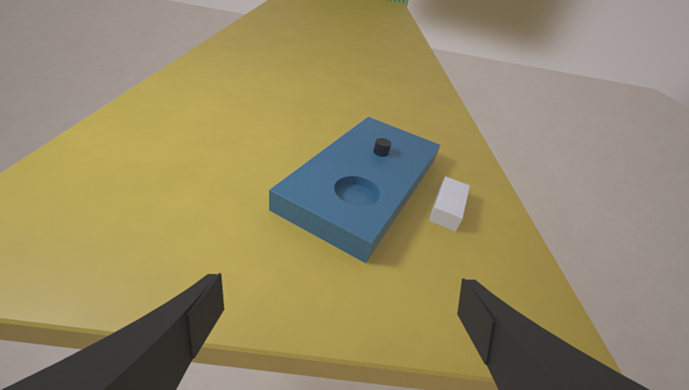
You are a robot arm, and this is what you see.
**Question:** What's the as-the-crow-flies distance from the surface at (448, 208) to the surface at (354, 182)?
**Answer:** 9.6 cm

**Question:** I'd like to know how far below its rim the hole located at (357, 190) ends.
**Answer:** 1.0 cm

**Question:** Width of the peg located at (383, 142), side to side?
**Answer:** 1.8 cm

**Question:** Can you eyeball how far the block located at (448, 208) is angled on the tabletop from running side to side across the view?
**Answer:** 66°

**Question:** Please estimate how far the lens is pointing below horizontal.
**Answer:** 39°

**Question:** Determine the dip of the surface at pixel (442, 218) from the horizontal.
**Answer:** 90°

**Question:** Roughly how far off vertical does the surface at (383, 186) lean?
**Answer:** 90°

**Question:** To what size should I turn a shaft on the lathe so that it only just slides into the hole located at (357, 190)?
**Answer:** 4.5 cm

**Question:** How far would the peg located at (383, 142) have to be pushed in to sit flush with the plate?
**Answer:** 1.4 cm

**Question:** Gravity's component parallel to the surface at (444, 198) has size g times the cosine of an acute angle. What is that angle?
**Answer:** 90°

